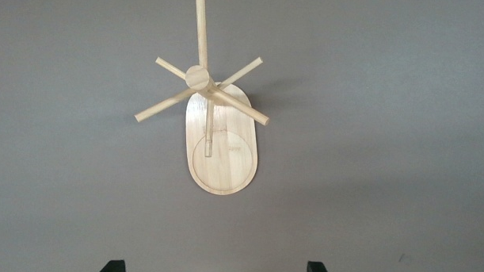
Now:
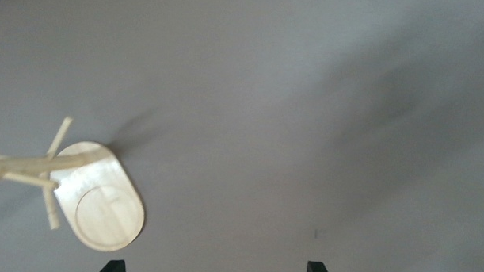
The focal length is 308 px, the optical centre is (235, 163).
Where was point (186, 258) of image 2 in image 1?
[274, 228]
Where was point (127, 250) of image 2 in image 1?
[226, 199]
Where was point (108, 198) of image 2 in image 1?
[230, 144]
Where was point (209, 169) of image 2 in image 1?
[331, 156]
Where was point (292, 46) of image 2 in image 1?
[465, 69]
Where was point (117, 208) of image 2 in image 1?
[234, 157]
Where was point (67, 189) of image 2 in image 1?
[198, 121]
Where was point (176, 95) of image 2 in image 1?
[331, 74]
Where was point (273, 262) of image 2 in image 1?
[350, 266]
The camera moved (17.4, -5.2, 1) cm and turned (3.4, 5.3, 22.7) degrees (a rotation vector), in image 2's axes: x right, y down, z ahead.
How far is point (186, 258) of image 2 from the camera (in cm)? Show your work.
In image 1: (274, 228)
Lens distortion: small
Without the rotation = (274, 228) rotated by (-3.4, -5.3, -22.7) degrees = (272, 231)
Shift in x = 272 − 186 = 86 px
Pixels from centre = 272 − 235 = 37 px
Depth = (focal length × move right − pixels from centre × move ahead) ÷ shift = (308 × 17.4 − 37 × 1) ÷ 86 = (5359.2 − 37) ÷ 86 = 5322.2 ÷ 86 = 61.9 cm
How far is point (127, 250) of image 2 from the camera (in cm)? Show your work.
In image 1: (226, 199)
Lens distortion: small
Without the rotation = (226, 199) rotated by (-3.4, -5.3, -22.7) degrees = (216, 224)
Shift in x = 216 − 127 = 89 px
Pixels from centre = 216 − 235 = -19 px
Depth = (focal length × move right − pixels from centre × move ahead) ÷ shift = (308 × 17.4 − (-19) × 1) ÷ 89 = (5359.2 − (-19)) ÷ 89 = 5378.2 ÷ 89 = 60.4 cm
